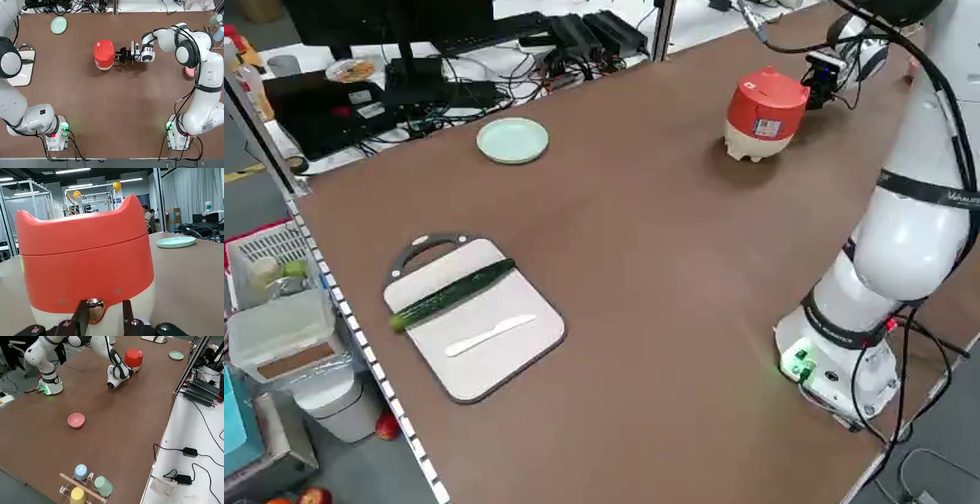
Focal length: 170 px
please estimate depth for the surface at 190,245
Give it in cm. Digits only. 76.1
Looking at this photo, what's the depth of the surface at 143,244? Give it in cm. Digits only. 20.2
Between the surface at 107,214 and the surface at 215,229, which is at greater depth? surface at 215,229
